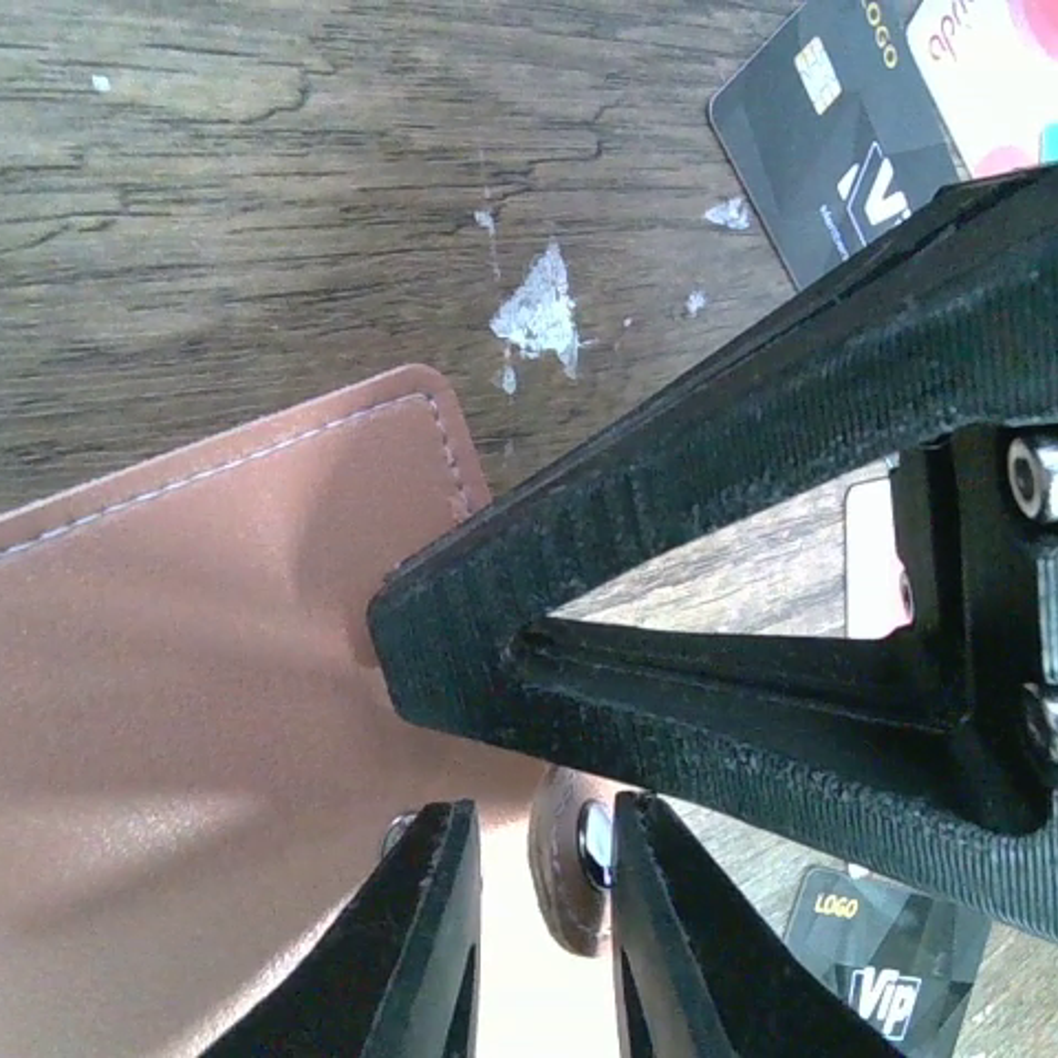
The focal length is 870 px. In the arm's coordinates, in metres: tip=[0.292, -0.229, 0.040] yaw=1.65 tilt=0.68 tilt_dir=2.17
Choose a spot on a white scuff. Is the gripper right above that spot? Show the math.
White scuff: pixel (536, 320)
Spot straight below the gripper: (530, 839)
Offset right in the image ≈ 0.021 m
Offset up in the image ≈ 0.063 m
Image right, in the arm's axes = (cos(yaw), sin(yaw)) = (cos(1.65), sin(1.65)) = (-0.079, 0.997)
Image up, in the arm's axes = (-sin(yaw), cos(yaw)) = (-0.997, -0.079)
Move = offset right * image right + offset up * image up = 0.021 * (-0.079, 0.997) + 0.063 * (-0.997, -0.079) = (-0.064, 0.016) m
Target = tip + move = (0.292, -0.229) + (-0.064, 0.016) = (0.228, -0.213) m
Length of the move = sqrt((-0.064)^2 + 0.016^2) = 0.066 m
Lined up (within 0.02 m)? 0.066 >= 0.02, so no
